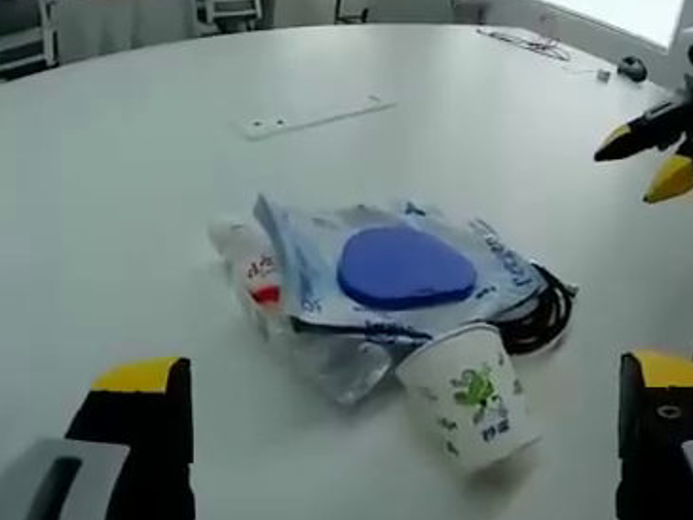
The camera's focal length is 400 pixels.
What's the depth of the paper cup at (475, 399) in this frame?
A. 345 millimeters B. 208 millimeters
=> B. 208 millimeters
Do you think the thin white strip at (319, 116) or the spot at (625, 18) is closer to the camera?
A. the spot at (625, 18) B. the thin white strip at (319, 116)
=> B. the thin white strip at (319, 116)
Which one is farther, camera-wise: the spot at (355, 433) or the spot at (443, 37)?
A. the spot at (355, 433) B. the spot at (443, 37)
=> B. the spot at (443, 37)
